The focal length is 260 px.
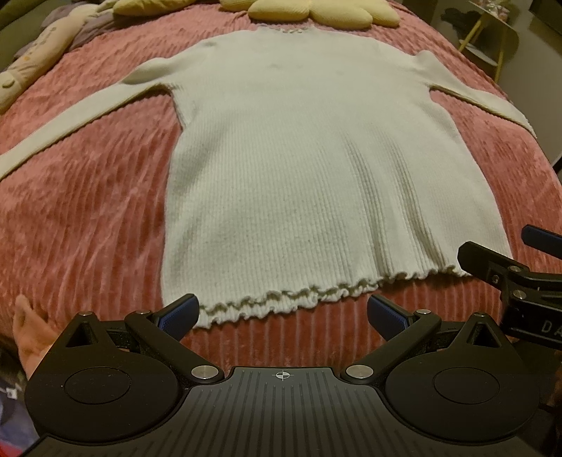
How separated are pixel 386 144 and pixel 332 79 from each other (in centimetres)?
15.0

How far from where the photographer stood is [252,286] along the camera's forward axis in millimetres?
205

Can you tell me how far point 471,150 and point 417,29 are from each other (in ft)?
1.965

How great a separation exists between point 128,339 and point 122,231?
17.1 centimetres

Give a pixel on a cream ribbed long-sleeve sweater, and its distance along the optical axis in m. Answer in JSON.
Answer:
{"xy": [316, 169], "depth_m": 0.243}

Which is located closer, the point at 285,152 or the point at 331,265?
the point at 331,265

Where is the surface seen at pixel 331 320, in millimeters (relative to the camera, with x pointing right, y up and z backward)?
(40, -71, -203)

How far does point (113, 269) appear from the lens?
8.08 inches

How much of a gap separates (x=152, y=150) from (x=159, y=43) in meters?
0.391

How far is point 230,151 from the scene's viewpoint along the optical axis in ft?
0.825

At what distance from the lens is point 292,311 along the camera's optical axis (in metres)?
0.204

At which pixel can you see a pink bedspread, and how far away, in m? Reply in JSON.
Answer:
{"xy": [81, 211], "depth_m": 0.233}

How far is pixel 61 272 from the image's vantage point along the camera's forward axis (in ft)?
0.657

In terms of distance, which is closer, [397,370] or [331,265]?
[397,370]

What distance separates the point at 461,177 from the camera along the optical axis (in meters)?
0.255

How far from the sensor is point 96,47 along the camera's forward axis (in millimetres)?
479

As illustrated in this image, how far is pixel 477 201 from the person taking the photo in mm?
241

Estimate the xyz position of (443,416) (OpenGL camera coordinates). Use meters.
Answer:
(0.035, -0.040, -0.039)

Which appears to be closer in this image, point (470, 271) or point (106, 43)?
point (470, 271)
